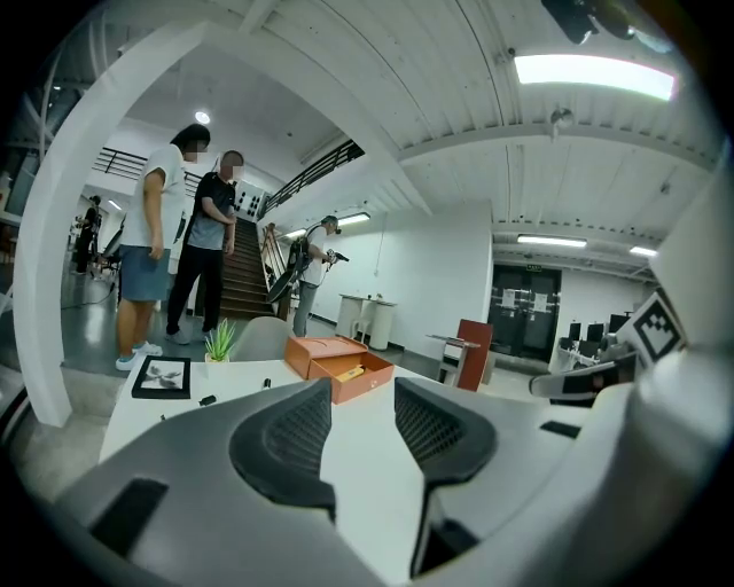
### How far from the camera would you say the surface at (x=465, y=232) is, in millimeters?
The depth is 2543 millimeters.

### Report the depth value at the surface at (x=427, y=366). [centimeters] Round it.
250 centimeters.

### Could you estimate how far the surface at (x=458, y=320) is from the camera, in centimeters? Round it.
Around 244 centimeters.

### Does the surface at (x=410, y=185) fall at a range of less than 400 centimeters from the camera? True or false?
true

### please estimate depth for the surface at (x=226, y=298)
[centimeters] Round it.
265 centimeters from the camera.

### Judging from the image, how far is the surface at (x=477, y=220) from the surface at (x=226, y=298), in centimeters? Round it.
455 centimeters

